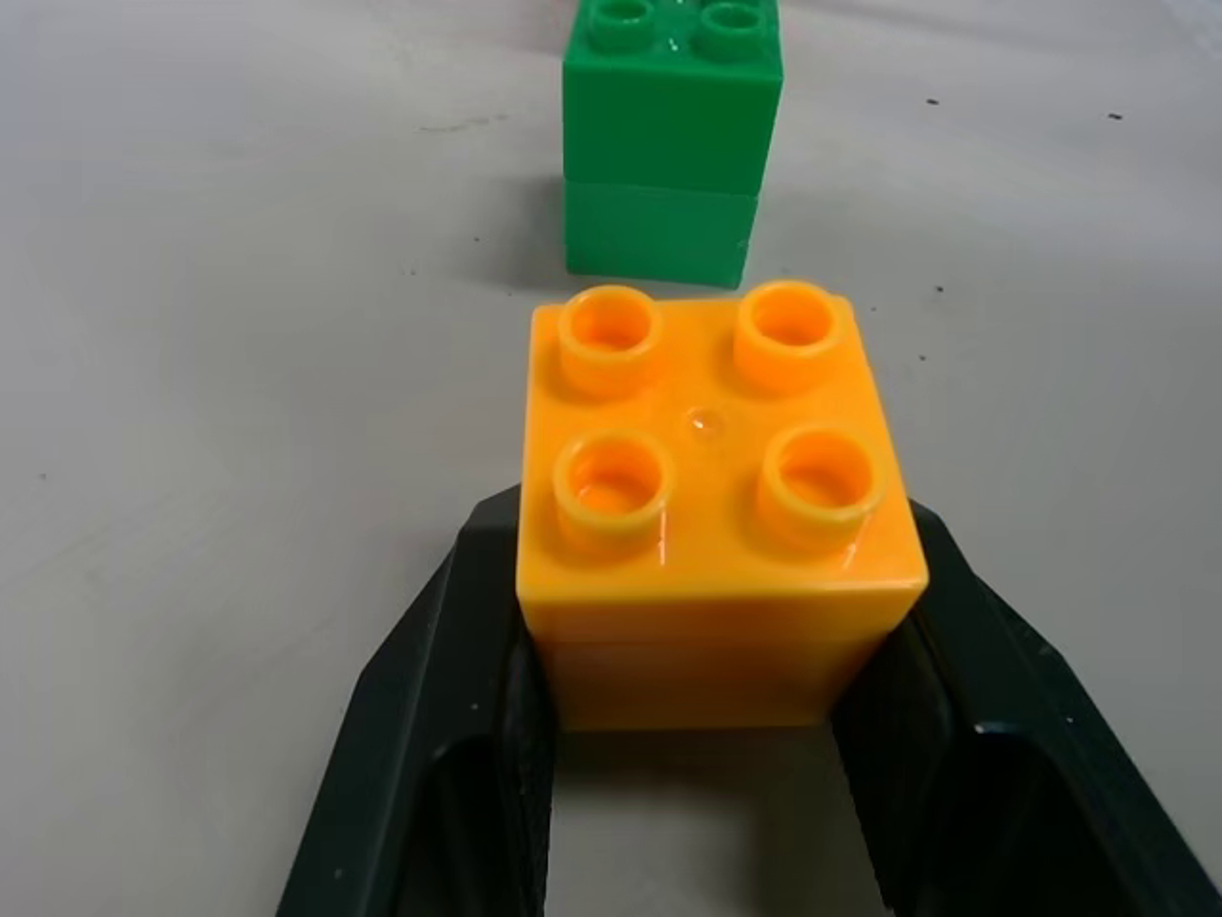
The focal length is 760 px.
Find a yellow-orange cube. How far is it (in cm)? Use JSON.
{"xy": [718, 549], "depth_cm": 6.4}
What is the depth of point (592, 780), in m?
0.078
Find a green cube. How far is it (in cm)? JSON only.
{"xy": [673, 81], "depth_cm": 10.7}
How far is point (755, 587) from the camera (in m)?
0.063
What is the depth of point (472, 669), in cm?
6.2
